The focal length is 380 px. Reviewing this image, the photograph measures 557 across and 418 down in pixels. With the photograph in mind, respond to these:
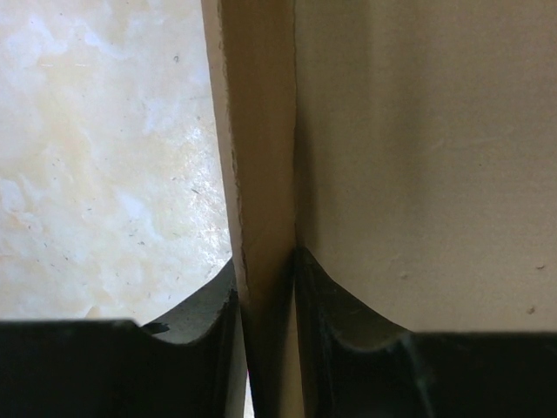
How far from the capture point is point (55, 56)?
0.15 meters

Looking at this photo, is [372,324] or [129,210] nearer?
[372,324]

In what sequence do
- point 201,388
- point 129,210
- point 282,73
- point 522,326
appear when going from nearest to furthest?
point 201,388
point 282,73
point 522,326
point 129,210

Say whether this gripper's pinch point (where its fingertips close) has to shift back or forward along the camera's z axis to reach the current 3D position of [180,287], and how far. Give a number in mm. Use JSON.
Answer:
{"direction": "forward", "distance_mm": 21}

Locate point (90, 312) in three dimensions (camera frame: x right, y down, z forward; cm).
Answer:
(-9.5, 5.2, 18.7)

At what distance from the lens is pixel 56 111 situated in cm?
15.7

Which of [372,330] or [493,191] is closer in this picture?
[372,330]

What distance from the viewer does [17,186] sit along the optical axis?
173 millimetres

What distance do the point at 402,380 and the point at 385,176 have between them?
0.329 ft

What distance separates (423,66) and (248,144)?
6.6 centimetres

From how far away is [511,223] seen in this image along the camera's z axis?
131mm

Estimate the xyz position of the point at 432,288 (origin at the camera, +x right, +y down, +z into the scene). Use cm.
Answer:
(5.9, 3.1, 14.4)

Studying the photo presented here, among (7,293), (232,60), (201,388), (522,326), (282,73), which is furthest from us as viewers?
(7,293)

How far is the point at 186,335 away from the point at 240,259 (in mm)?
34

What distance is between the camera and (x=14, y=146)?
0.547 ft

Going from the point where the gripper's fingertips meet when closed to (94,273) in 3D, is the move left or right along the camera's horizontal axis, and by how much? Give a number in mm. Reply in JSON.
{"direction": "left", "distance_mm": 87}

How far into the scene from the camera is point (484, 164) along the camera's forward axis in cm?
12.7

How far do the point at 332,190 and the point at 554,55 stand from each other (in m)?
0.08

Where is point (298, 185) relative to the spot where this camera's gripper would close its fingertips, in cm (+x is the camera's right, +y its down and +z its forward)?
(0.9, -2.8, -0.8)

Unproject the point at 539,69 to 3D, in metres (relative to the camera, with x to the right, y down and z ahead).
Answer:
(0.080, -0.043, 0.116)

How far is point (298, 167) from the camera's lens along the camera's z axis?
14.0cm

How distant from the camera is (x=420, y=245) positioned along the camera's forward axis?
140 millimetres

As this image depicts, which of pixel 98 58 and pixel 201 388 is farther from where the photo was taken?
pixel 98 58

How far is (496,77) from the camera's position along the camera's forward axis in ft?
0.39

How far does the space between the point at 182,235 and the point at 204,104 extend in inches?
2.21

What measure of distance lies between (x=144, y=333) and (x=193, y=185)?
0.12 meters

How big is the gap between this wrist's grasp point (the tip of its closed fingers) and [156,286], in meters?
0.06
